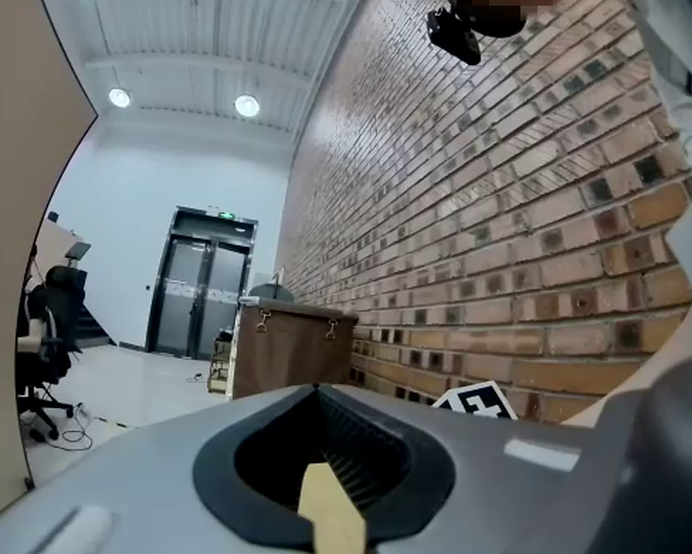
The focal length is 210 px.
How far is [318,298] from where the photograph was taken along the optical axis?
148.2 centimetres

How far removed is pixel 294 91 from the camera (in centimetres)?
380.7

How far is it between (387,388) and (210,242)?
4.55 meters

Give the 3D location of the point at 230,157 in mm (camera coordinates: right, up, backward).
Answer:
(-2643, 2886, -4249)

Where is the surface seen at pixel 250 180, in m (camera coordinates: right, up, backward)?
(-2.154, 2.276, -4.409)

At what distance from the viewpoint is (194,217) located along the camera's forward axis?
382.0 cm

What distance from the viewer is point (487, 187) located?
485 millimetres

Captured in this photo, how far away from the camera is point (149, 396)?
1498mm

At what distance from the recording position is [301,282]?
2.02 metres

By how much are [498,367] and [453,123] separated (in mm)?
706

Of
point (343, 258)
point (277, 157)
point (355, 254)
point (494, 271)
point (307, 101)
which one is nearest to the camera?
point (494, 271)

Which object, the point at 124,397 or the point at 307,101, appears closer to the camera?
the point at 124,397

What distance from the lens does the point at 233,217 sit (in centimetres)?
412.1

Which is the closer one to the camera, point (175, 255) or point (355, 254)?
point (355, 254)

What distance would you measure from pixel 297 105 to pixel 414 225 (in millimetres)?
5357

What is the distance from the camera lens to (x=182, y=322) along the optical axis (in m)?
3.44

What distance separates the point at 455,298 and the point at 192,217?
16.405 ft

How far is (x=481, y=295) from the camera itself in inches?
18.45

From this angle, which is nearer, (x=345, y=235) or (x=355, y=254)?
(x=355, y=254)

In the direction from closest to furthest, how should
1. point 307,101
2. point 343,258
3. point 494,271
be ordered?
point 494,271 < point 343,258 < point 307,101

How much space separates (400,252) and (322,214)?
1.13 m

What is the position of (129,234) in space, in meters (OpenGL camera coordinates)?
(-4.329, 0.937, -3.006)

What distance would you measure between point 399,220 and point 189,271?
4.43m
